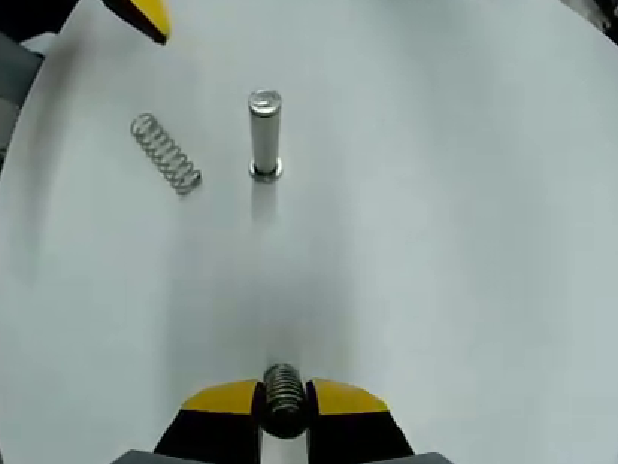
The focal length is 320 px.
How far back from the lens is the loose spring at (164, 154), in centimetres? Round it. 16 cm
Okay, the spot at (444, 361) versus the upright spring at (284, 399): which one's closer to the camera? the upright spring at (284, 399)
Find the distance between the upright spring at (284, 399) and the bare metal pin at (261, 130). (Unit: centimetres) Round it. 10 cm
